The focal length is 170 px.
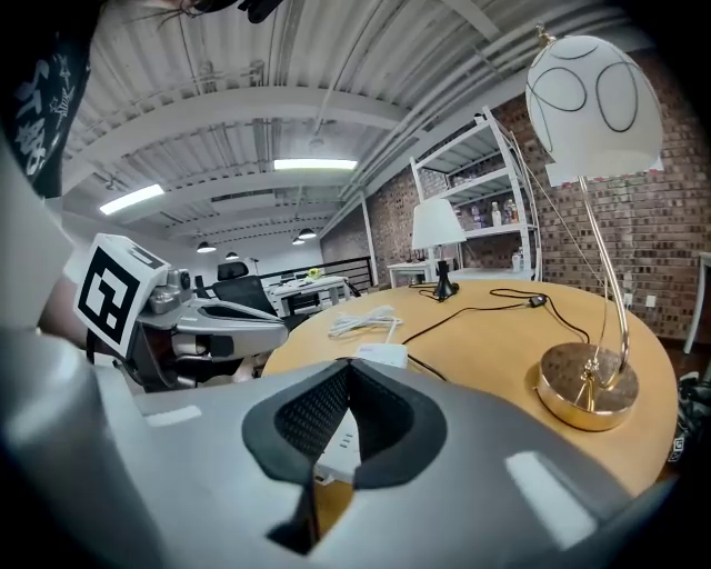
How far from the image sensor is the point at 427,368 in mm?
225

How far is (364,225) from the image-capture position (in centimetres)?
357.0

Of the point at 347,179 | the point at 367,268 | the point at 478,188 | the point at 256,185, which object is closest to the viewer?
the point at 478,188

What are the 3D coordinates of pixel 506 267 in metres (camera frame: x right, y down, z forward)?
(1.531, -0.118, 1.349)

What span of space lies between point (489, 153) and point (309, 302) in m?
3.42

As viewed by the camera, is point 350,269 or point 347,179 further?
point 350,269

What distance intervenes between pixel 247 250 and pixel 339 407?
546.8 centimetres

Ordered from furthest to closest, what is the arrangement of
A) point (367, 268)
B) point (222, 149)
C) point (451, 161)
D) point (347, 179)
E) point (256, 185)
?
point (367, 268) → point (347, 179) → point (256, 185) → point (222, 149) → point (451, 161)

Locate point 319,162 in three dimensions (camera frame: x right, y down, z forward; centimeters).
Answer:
(-45.2, -146.5, 182.9)

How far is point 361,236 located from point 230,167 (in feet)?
9.53

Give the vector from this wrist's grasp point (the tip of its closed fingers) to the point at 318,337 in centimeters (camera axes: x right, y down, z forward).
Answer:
(-8.9, 9.9, 30.8)

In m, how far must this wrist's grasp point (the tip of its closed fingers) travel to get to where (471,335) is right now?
0.30

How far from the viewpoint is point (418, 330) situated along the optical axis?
14.19 inches

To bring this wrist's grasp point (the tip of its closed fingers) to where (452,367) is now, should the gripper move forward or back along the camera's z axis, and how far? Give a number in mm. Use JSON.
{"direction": "forward", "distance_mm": 108}

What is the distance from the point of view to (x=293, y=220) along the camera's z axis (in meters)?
4.60

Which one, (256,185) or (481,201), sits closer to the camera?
(481,201)

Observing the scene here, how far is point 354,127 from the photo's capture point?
1.83 metres

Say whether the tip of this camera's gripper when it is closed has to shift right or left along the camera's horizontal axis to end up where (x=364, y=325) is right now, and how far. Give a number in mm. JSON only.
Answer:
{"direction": "right", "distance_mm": 33}

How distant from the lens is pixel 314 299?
319.7 cm

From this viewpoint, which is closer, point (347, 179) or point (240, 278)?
point (240, 278)

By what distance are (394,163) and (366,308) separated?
2.77 meters

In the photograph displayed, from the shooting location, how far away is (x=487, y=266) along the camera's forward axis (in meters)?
1.54

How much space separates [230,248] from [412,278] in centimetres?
504.0

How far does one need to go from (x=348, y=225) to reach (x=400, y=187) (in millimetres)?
2028

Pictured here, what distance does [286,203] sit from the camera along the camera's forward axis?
3786 mm

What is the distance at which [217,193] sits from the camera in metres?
2.23

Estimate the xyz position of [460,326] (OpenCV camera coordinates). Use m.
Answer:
(0.237, 0.107, 0.332)
